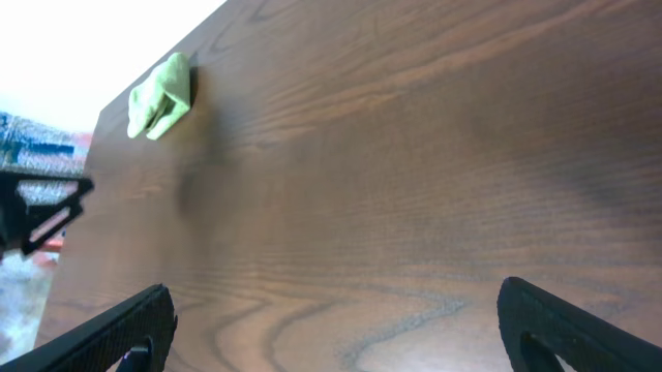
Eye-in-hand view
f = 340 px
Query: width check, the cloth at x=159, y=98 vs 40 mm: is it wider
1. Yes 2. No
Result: 1
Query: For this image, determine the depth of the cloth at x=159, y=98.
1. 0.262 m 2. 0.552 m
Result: 2
